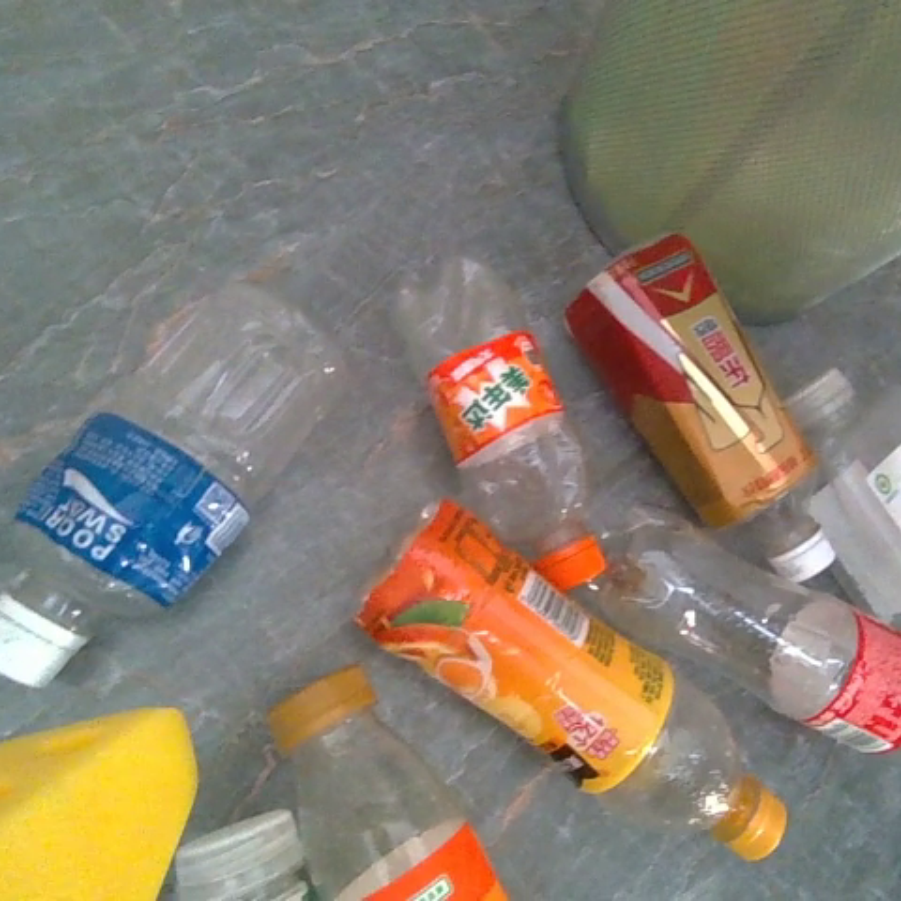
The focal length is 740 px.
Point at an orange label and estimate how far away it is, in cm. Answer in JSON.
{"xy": [462, 609], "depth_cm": 27.8}
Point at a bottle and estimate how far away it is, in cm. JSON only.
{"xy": [124, 520], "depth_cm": 24.6}
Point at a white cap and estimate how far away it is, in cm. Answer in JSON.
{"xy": [15, 642], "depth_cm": 24.0}
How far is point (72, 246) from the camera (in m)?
0.327
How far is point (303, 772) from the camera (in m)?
0.272
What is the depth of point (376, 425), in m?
0.352
